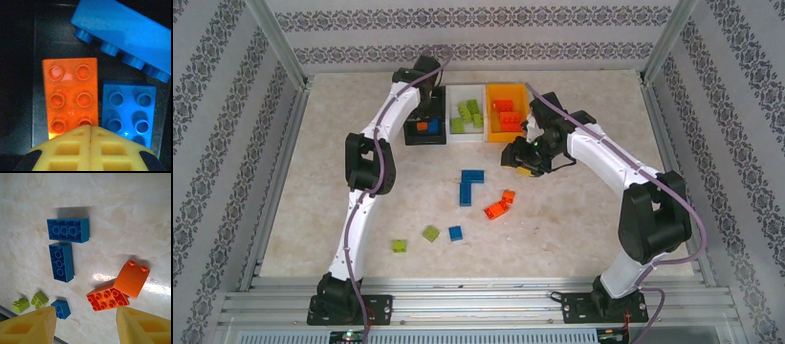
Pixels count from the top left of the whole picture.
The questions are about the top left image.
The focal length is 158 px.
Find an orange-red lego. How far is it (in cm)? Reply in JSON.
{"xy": [70, 95], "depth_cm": 9.2}
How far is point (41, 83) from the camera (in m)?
0.12
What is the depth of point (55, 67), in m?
0.09
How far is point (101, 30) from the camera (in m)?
0.09
